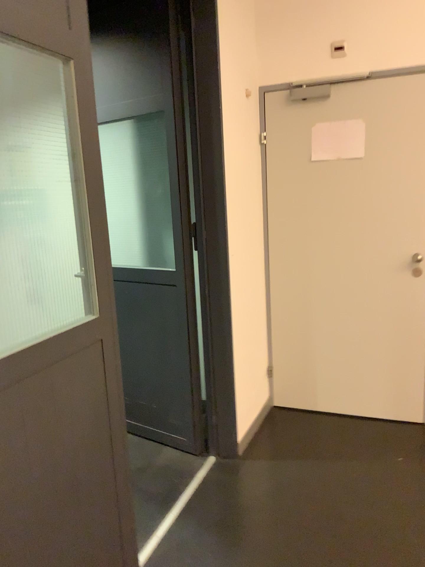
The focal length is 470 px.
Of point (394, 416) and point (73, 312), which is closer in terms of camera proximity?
point (73, 312)

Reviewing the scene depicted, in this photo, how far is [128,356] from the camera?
280cm

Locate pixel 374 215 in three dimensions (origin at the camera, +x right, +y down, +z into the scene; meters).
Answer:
(0.93, -0.39, 2.74)

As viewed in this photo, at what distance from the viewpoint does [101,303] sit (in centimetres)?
161

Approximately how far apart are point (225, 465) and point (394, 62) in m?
2.34

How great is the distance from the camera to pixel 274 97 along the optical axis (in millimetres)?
2811

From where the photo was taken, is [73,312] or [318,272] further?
[318,272]

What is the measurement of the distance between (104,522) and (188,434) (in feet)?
3.34

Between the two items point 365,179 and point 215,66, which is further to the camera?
point 365,179

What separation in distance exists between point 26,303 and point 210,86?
1.48 metres

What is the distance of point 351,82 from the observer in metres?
2.64

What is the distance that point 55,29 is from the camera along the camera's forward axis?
1.36 metres

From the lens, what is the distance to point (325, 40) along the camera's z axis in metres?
2.66

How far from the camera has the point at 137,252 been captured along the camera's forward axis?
104 inches

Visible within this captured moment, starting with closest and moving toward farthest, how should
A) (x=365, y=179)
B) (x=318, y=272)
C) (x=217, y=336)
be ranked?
1. (x=217, y=336)
2. (x=365, y=179)
3. (x=318, y=272)

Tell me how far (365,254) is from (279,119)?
3.14 ft

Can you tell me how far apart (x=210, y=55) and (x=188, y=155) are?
1.55 ft

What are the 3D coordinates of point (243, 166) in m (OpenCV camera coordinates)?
(0.17, -0.66, 2.69)

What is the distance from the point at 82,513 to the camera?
1.52 meters

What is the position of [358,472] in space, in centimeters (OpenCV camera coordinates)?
(73, 96, 239)

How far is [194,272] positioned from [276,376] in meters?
1.09

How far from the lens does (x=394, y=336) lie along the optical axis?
2824mm

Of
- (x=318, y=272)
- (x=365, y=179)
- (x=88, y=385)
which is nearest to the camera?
(x=88, y=385)
